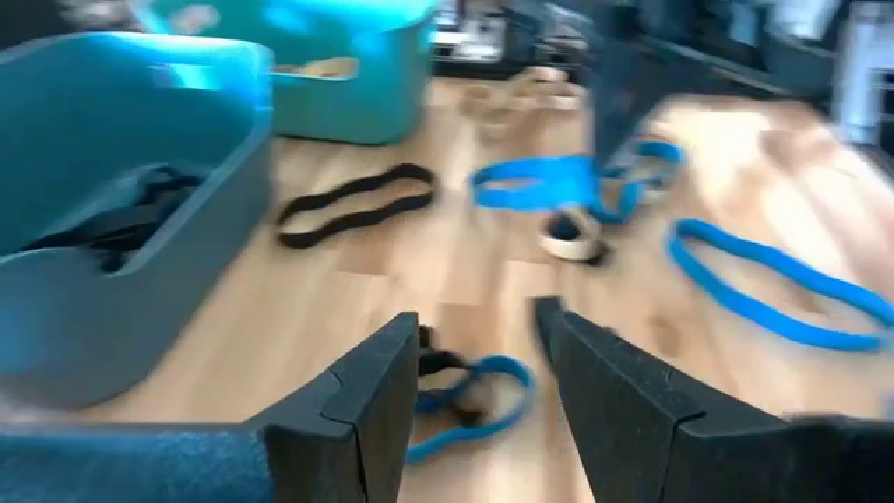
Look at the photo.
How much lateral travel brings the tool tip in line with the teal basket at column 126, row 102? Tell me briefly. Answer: Should be 29.1cm left.
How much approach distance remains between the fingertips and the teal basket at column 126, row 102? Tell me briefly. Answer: Roughly 31.2cm.
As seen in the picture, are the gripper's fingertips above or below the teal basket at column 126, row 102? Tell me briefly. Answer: In the picture, the gripper's fingertips are below the teal basket at column 126, row 102.
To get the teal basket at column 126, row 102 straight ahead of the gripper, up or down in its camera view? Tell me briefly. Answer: Should be up.
